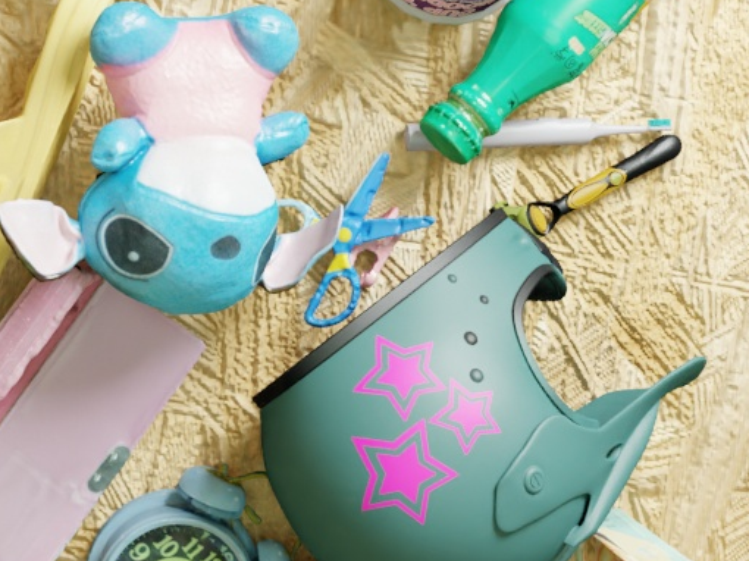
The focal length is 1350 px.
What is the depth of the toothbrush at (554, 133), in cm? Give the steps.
Edge pixels: (403, 138), (672, 128)
Real span across the view ≈ 18.4 cm
Span in pixels = √((672 − 403)² + (138 − 128)²) = 269 px
Distance from the camera = focal length × real span / span in pixels = 1350 × 18.4 / 269 = 92.3 cm
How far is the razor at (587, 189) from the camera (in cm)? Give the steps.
Edge pixels: (509, 217), (681, 140)
Real span across the view ≈ 13.0 cm
Span in pixels = √((681 − 509)² + (217 − 140)²) = 188 px
Distance from the camera = focal length × real span / span in pixels = 1350 × 13.0 / 188 = 93.4 cm
